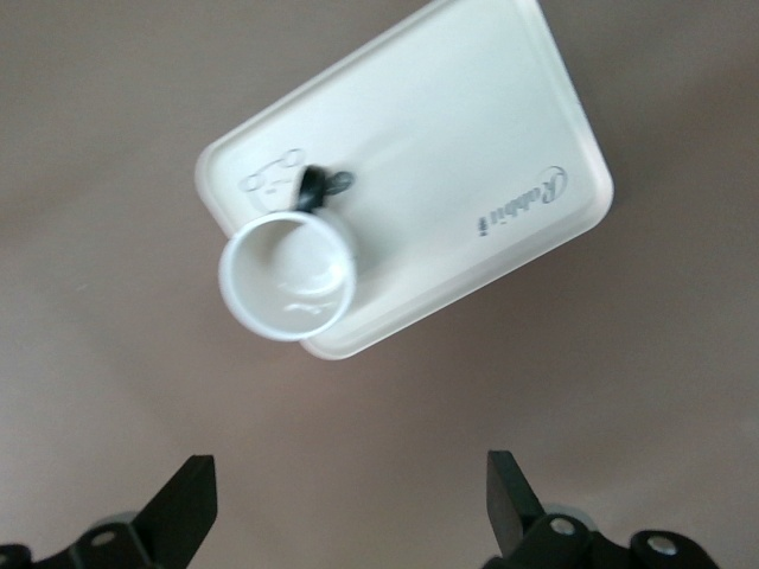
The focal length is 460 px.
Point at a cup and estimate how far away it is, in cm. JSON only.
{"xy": [288, 266], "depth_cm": 41.4}
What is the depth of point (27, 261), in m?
0.419
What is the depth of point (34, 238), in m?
0.413
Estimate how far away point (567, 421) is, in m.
0.459
